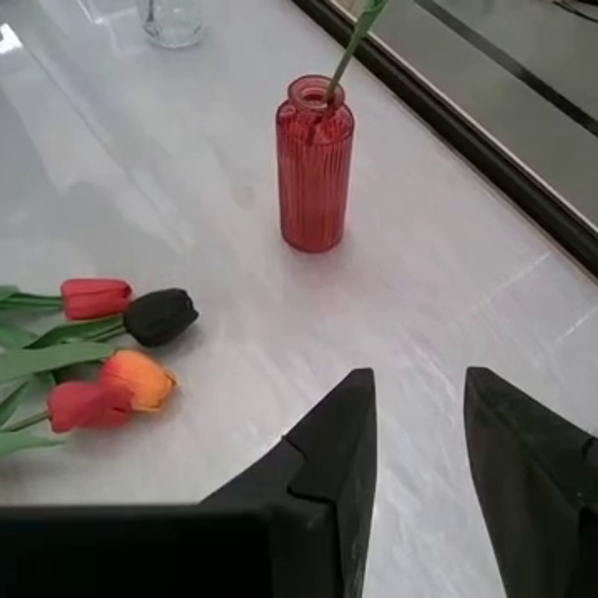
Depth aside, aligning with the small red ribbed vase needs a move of 5 centimetres left and 1 centimetre up.
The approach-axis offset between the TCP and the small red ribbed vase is 27 centimetres.
